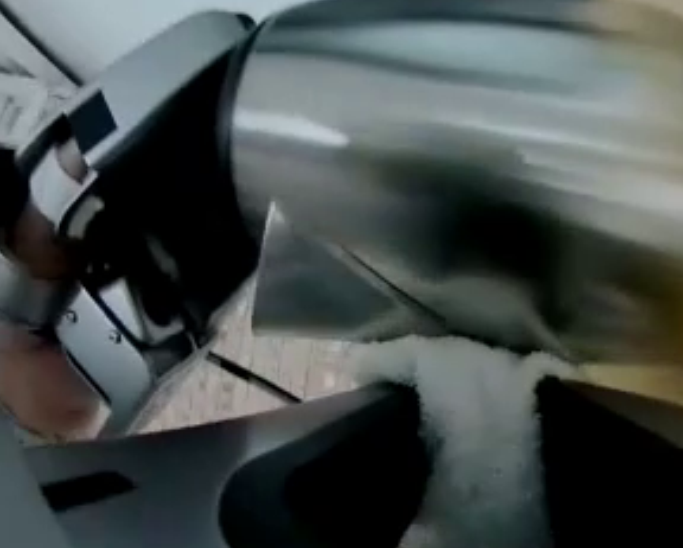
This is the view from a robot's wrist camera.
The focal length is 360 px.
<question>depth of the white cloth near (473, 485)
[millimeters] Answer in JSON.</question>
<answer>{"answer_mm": 93}</answer>
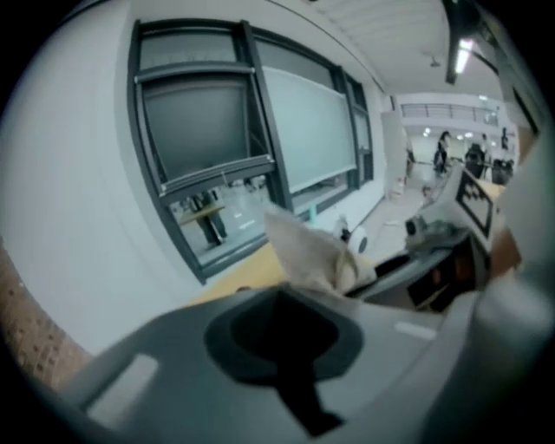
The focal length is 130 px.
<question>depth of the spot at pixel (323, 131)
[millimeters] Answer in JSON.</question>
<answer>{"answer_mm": 1384}</answer>
